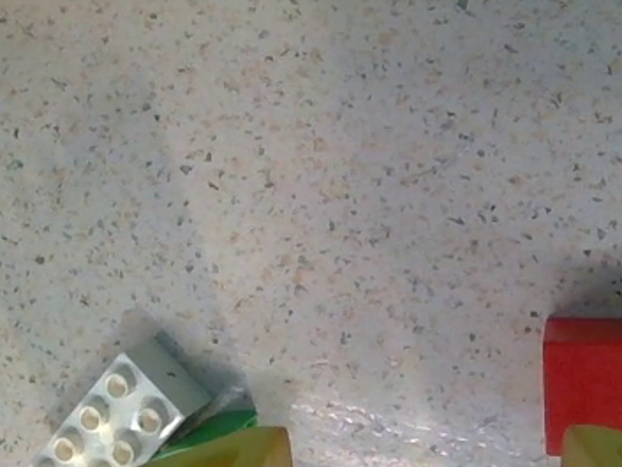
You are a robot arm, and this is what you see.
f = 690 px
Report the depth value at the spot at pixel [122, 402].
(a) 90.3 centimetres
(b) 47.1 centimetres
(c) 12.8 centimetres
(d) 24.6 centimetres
(d) 24.6 centimetres
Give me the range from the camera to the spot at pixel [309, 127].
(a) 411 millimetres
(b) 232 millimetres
(b) 232 millimetres
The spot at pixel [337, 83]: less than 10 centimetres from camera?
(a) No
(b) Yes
(a) No
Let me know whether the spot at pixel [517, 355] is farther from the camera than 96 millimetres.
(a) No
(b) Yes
(b) Yes
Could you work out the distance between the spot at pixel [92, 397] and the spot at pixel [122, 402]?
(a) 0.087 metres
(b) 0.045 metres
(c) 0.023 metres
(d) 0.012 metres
(d) 0.012 metres
